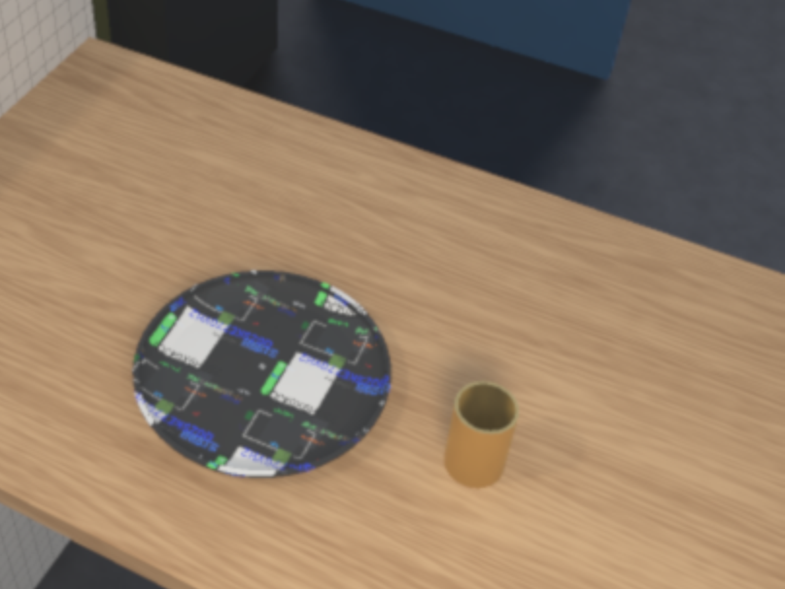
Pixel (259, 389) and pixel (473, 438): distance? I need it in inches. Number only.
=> 8.0
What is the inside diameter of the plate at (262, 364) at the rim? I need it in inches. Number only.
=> 8.6
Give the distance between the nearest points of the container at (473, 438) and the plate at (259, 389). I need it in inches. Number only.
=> 2.3
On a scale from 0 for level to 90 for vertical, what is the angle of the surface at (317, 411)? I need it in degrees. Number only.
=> 0
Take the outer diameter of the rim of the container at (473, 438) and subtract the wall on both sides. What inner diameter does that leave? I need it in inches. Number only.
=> 1.8
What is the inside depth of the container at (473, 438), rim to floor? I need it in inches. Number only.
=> 2.7
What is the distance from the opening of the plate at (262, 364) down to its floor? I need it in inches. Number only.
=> 0.6
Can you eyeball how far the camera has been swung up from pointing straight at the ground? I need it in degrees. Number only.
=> 42
